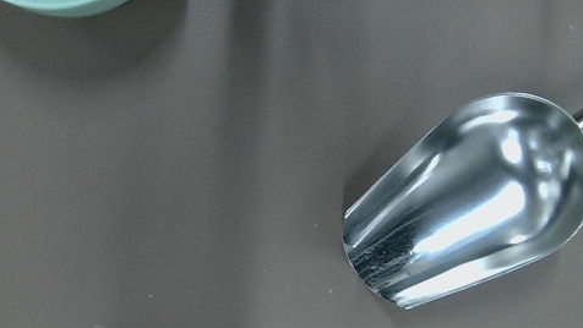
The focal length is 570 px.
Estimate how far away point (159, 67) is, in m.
0.36
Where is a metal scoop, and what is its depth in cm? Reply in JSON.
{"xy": [472, 201], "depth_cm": 33.6}
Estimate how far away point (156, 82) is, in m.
0.36
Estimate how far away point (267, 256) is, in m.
0.36
